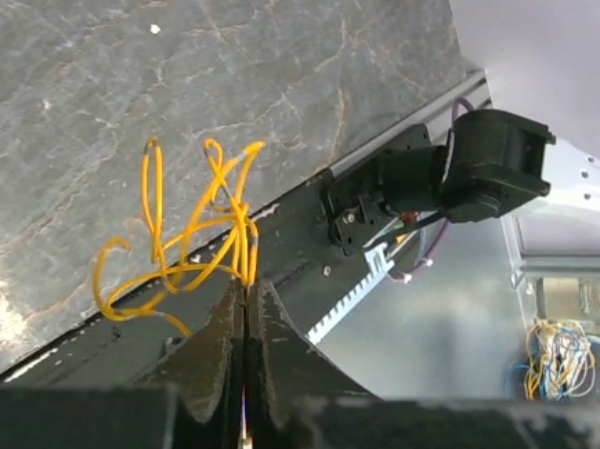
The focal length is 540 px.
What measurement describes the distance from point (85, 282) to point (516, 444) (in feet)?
1.03

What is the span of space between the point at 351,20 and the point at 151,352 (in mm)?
369

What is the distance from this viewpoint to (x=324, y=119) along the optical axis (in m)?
0.49

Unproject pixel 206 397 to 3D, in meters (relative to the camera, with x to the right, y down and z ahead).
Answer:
(-0.013, 0.024, 0.073)

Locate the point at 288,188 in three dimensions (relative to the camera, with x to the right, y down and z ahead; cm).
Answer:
(-1.0, -3.0, 45.3)

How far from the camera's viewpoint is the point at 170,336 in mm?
358

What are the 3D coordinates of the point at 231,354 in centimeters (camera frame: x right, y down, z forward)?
(-1.2, 2.3, 9.4)

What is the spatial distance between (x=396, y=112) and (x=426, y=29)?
0.13 m

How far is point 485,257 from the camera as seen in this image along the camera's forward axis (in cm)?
73.8

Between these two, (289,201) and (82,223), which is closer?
(82,223)

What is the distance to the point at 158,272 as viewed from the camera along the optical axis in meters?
0.35

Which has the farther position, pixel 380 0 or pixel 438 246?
pixel 438 246

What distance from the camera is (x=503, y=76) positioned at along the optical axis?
740 millimetres

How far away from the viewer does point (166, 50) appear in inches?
14.35

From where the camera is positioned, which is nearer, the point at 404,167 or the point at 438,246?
the point at 404,167

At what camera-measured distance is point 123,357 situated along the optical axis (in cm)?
33.0

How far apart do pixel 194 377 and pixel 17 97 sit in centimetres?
26.6

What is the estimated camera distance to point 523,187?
1.438 feet

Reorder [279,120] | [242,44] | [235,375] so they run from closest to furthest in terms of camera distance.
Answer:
1. [235,375]
2. [242,44]
3. [279,120]

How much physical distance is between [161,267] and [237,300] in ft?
0.76

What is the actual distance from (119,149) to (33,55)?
0.07 m

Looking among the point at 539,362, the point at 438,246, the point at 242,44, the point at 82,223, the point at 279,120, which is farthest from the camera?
the point at 539,362

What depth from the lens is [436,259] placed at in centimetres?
63.5
